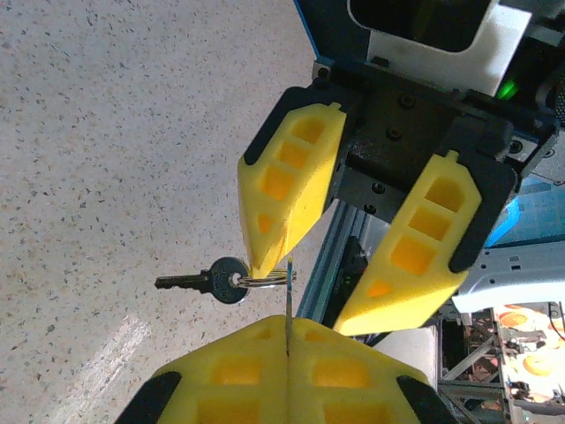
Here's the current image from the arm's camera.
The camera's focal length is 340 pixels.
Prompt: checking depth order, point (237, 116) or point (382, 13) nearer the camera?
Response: Point (382, 13).

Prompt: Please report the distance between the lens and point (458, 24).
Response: 4.1 in.

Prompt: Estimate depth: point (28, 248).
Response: 7.1 in.

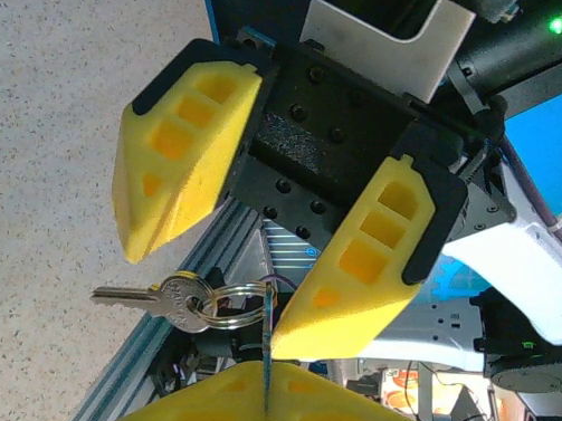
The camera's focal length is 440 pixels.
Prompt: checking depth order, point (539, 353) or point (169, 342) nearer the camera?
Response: Point (539, 353).

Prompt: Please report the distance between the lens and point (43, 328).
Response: 13.1 in.

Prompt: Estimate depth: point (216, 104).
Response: 5.0 in.

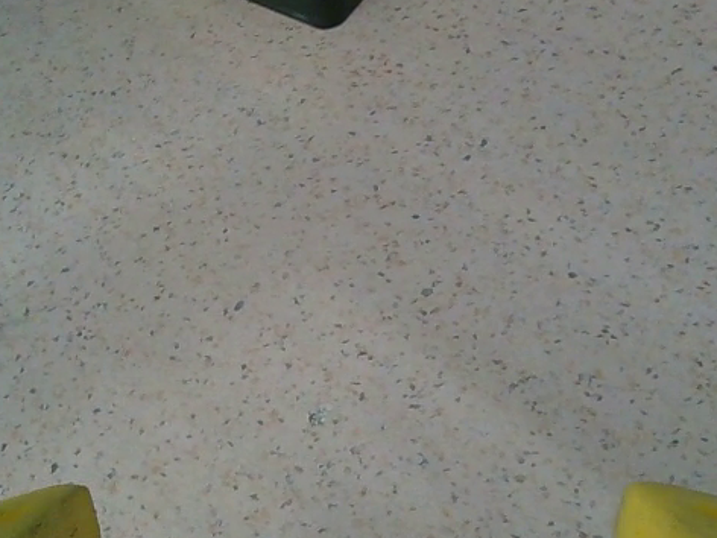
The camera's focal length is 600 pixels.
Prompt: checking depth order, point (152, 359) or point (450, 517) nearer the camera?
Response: Point (450, 517).

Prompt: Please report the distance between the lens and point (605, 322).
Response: 9.8 in.

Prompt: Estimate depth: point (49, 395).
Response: 10.4 in.

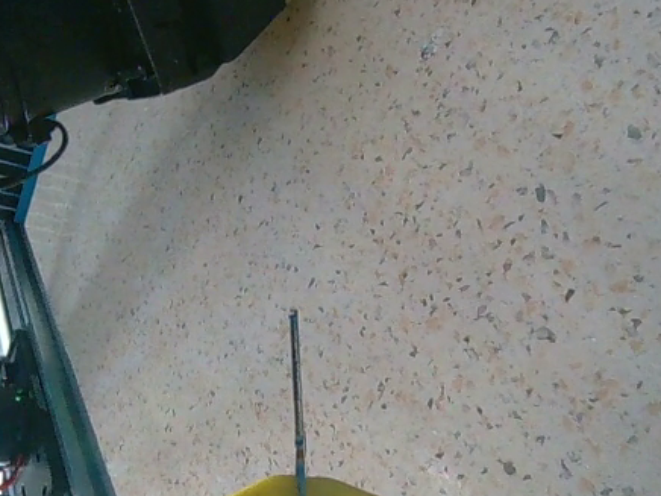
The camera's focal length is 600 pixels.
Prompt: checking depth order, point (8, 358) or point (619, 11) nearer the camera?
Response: Point (619, 11).

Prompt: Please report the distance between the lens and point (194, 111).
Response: 13.4 in.

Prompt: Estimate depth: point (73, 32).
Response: 8.1 in.

